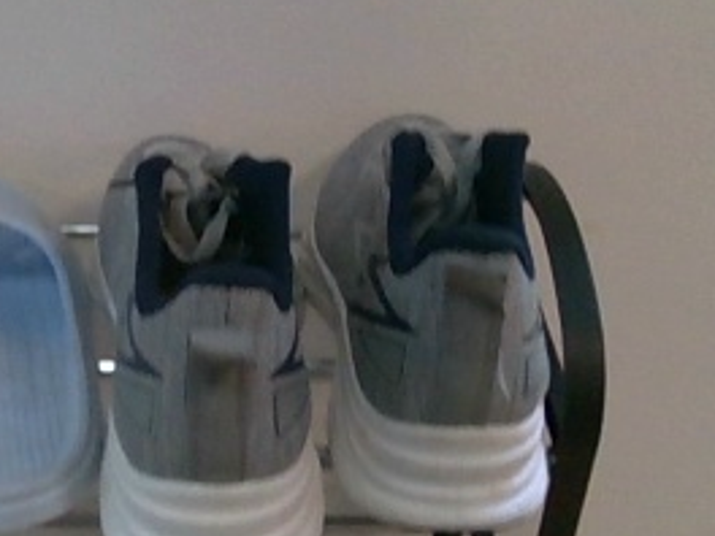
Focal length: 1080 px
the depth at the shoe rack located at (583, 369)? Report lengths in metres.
0.370 metres
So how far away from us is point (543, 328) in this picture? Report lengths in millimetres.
394 millimetres
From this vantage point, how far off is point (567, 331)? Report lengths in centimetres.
37.4 centimetres
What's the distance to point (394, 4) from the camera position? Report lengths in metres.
0.516 metres
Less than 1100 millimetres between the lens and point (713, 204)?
yep
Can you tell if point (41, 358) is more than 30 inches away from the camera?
nope
